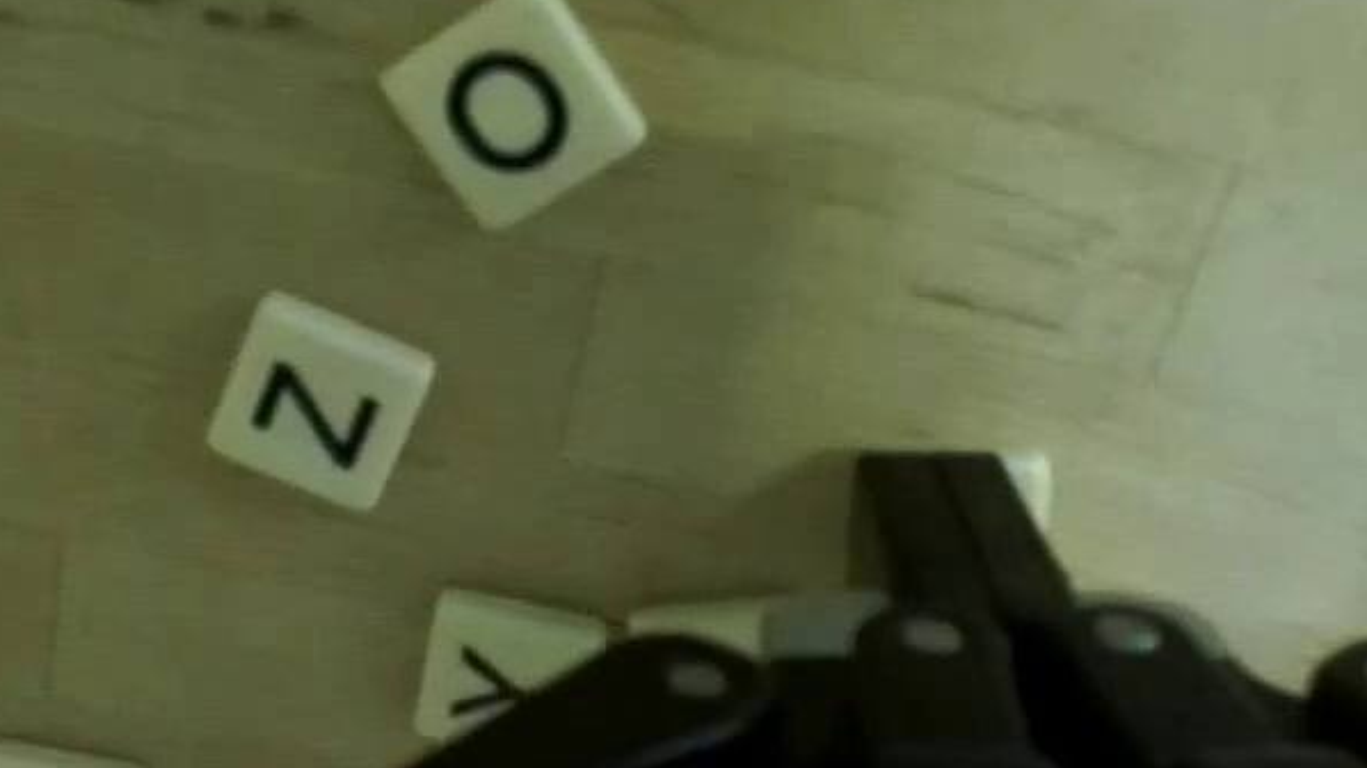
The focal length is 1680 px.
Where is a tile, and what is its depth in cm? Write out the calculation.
Pixel: (508, 99)
Edges: (457, 21), (570, 188)
Apparent span = √((570 - 457)² + (188 - 21)²) = 202 px
Real span ≈ 1.9 cm
Depth = focal length × real span / apparent span = 1680 × 1.9 / 202 = 15.8 cm
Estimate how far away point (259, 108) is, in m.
0.162
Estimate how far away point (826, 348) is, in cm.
16.9
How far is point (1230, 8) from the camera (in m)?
0.152
